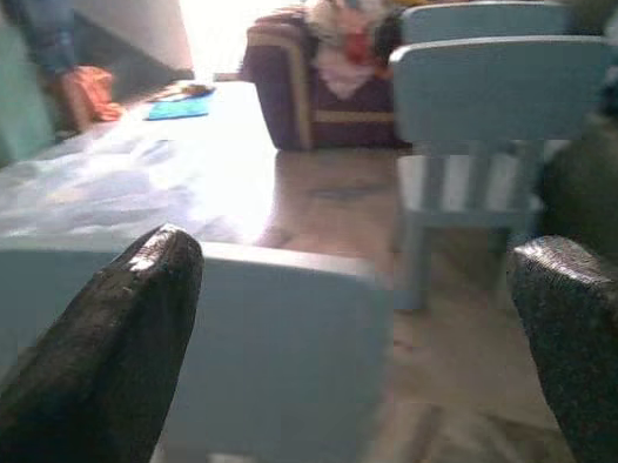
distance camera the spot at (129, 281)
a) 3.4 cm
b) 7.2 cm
b)
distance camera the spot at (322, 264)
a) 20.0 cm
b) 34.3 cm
b)
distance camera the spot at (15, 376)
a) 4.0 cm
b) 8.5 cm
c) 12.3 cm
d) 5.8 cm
d)
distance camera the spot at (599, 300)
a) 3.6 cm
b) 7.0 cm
b)
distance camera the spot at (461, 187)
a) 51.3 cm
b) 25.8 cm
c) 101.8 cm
c)
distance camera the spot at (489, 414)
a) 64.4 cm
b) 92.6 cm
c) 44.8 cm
b)
